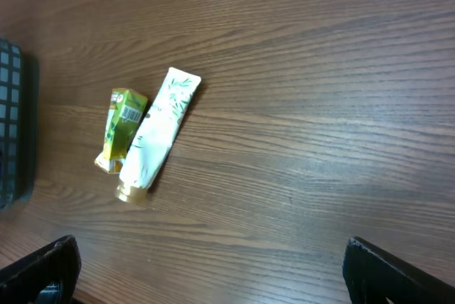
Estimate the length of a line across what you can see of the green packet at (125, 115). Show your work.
Real span ≈ 10.8 cm
Edge pixels: (117, 158), (130, 90)
Span in pixels = √((130 - 117)² + (158 - 90)²) = 69 px
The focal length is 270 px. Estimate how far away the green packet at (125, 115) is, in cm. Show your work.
Depth = focal length · real span / span in pixels = 270 · 10.8 / 69 = 42.3 cm
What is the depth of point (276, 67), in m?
0.36
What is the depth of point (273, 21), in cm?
37.0
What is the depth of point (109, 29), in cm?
51.6
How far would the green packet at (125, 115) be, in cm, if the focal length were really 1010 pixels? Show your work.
Depth = focal length · real span / span in pixels = 1010 · 10.8 / 69 = 158.1 cm
